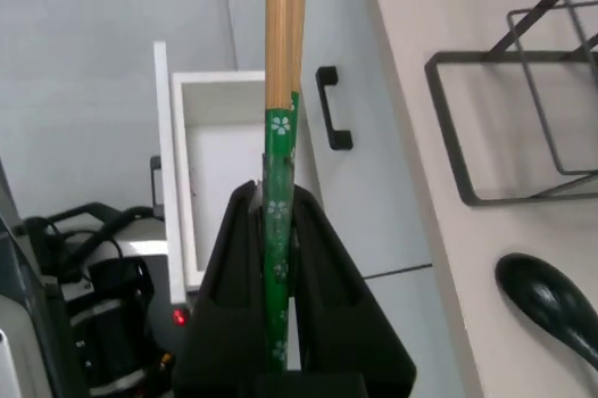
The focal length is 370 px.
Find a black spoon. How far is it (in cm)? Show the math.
Position in the image: (555, 307)
Edge pixels: (548, 332), (582, 294)
Apparent size = sqrt((582 - 548)^2 + (332 - 294)^2) = 51 px
Physical size: about 3.2 cm
Distance = focal length * physical size / apparent size = 370 * 3.2 / 51 = 23.2 cm
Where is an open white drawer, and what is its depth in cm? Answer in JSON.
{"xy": [225, 148], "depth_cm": 68.8}
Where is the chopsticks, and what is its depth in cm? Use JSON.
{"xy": [282, 57], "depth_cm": 9.1}
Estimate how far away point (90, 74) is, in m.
1.10
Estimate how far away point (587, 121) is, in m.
0.28
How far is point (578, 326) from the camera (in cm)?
21.3
